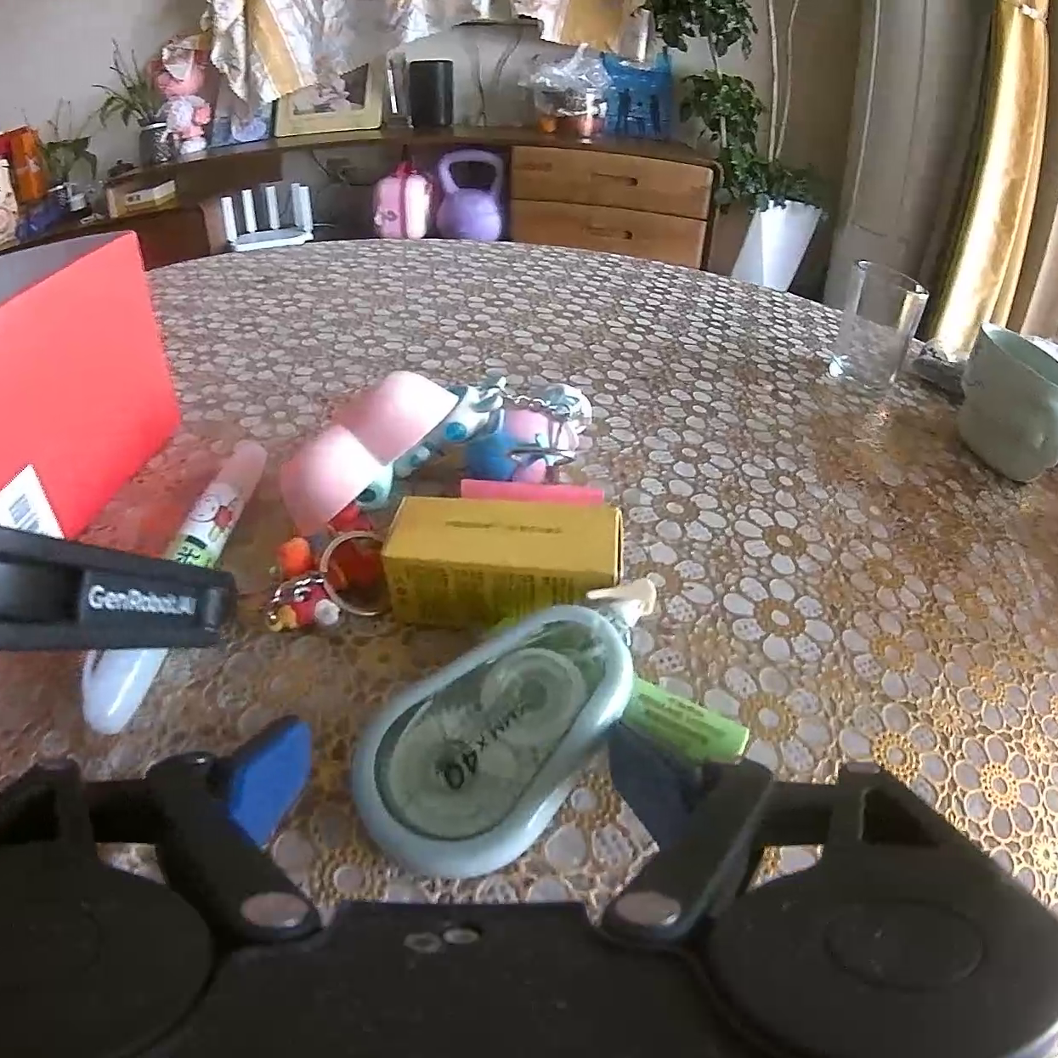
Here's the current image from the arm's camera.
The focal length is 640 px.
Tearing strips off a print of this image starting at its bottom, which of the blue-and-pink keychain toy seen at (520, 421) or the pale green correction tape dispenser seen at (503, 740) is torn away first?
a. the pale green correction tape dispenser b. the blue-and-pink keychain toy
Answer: a
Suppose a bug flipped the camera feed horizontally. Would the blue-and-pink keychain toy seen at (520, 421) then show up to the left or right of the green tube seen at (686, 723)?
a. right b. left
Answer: a
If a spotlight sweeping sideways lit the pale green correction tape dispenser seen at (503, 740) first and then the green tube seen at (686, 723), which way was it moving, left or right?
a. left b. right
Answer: b
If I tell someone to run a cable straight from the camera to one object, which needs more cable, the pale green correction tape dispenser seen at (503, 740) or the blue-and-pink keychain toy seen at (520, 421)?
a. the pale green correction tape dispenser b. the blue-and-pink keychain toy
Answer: b
